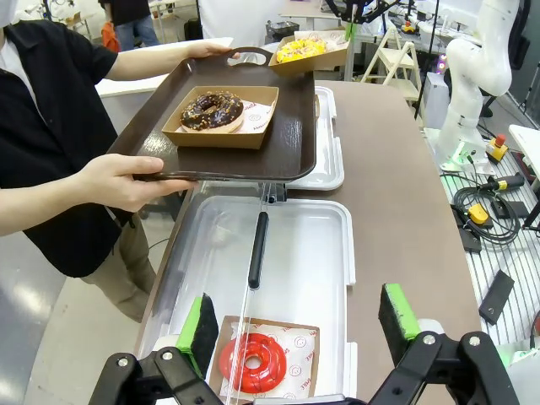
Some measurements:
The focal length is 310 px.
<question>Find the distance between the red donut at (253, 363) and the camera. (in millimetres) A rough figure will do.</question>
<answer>399 mm</answer>
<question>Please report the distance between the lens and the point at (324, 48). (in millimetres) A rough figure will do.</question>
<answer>495 mm</answer>
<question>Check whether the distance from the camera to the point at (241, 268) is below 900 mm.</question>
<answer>yes</answer>
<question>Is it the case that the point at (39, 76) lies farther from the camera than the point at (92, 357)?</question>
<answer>no</answer>
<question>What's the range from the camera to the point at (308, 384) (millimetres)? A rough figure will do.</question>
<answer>389 mm</answer>
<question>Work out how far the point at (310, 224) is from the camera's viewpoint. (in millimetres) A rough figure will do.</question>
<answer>582 mm</answer>
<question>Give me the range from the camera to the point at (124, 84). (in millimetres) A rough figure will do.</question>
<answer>1144 mm</answer>
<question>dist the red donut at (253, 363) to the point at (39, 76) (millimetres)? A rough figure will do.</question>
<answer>604 mm</answer>
